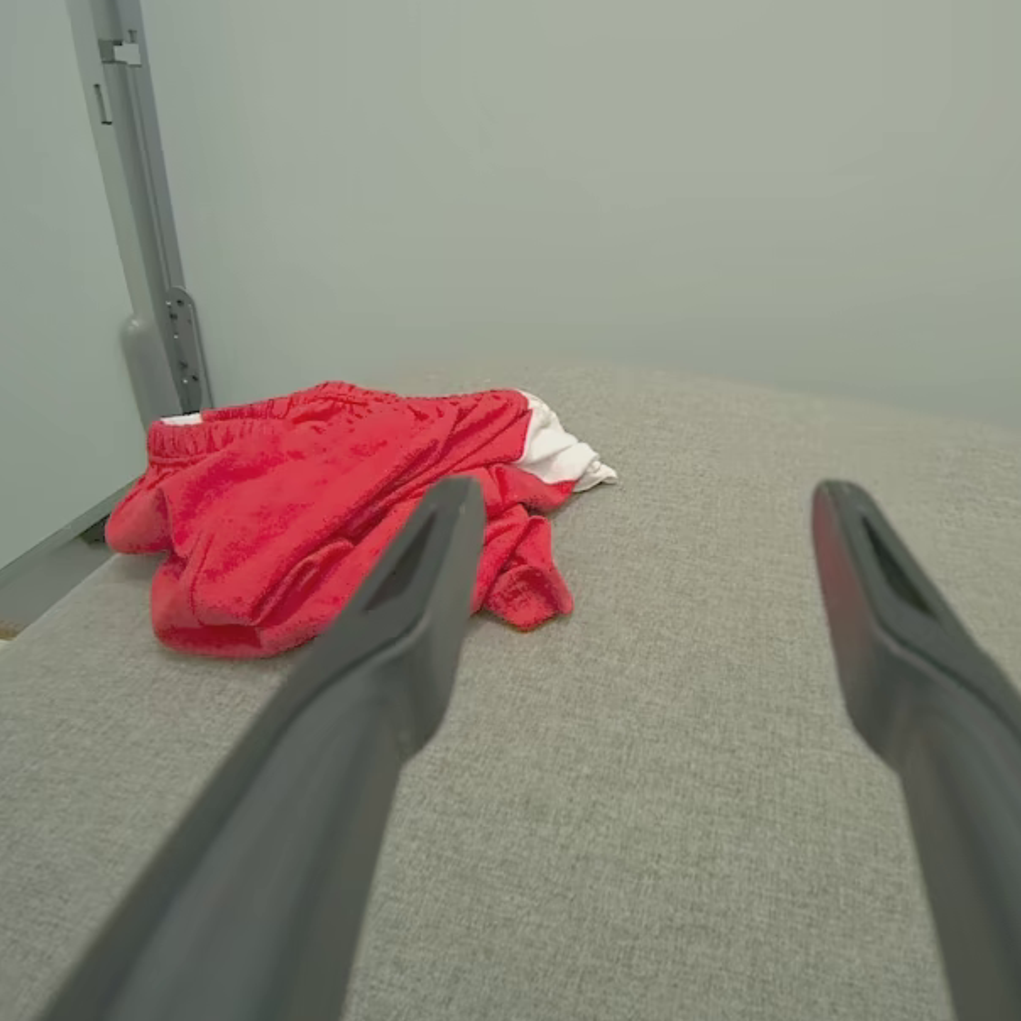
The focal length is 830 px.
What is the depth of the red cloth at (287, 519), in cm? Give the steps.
Actual size ≈ 18.4 cm
Endpoints: (109, 538), (569, 491)
Apparent size = sqrt((569 - 109)^2 + (538 - 491)^2) = 462 px
Depth = focal length * actual size / apparent size = 830 * 18.4 / 462 = 33.1 cm
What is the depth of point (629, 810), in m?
0.237
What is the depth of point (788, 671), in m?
0.281
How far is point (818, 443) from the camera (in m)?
0.429
